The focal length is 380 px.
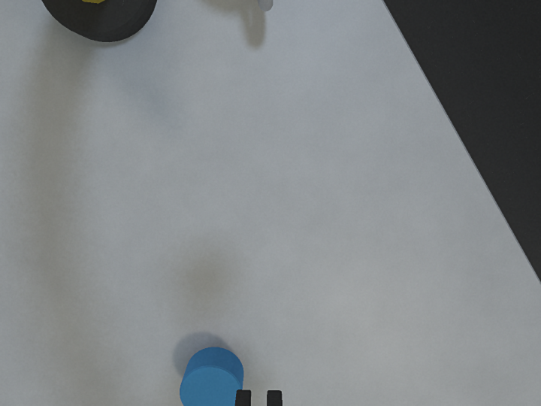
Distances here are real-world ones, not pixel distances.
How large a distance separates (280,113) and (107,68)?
14.9 centimetres

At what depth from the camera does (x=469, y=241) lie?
35.3cm

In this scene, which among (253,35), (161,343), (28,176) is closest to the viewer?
(253,35)

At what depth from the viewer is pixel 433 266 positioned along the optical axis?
358 mm

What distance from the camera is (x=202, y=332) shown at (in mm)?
370

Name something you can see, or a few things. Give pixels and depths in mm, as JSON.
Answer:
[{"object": "cylinder", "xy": [212, 378], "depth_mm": 344}]

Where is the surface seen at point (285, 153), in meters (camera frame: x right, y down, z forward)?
(0.013, -0.043, 0.336)

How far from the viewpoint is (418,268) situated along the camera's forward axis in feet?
1.175

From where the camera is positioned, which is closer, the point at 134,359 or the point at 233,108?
the point at 233,108

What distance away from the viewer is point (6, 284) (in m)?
0.358

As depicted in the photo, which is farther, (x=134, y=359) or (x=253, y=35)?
(x=134, y=359)

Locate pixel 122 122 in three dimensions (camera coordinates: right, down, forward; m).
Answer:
(-0.127, -0.069, 0.330)

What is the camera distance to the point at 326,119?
331 mm

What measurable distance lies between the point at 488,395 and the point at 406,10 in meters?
0.648

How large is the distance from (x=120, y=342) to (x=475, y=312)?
0.342 m

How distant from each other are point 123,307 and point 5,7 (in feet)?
0.896

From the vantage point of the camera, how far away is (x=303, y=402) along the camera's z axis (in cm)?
38.6

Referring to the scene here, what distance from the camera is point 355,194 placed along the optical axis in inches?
13.53
